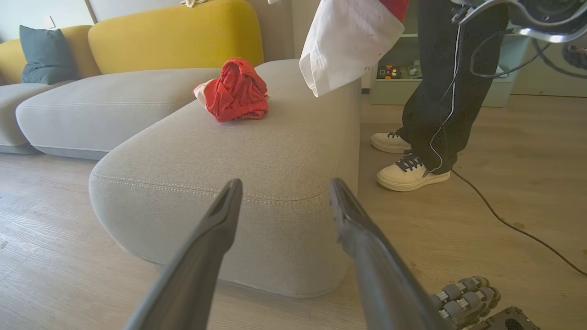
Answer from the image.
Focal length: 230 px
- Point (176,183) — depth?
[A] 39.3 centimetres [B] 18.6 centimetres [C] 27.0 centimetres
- A
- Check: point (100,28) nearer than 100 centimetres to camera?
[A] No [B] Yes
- A
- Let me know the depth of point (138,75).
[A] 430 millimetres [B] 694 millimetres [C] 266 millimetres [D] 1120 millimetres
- D
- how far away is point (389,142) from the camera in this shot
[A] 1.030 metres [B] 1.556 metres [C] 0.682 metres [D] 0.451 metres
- A
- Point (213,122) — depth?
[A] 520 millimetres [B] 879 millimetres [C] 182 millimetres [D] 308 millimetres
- A
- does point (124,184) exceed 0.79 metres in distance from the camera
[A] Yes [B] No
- B
